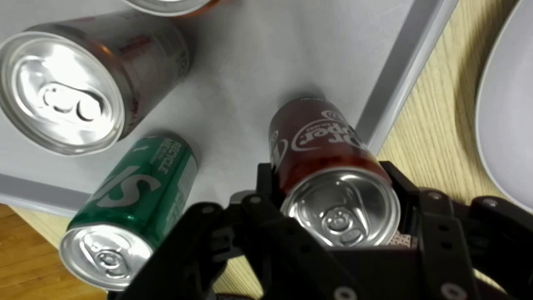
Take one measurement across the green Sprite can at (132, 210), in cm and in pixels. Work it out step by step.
Actual size: about 11.2 cm
Edge pixels: (79, 278), (186, 143)
Size in pixels = sqrt((186 - 79)^2 + (278 - 143)^2) = 172 px
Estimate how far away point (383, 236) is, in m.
0.139
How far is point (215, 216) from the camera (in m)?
0.112
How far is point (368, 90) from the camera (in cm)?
22.8
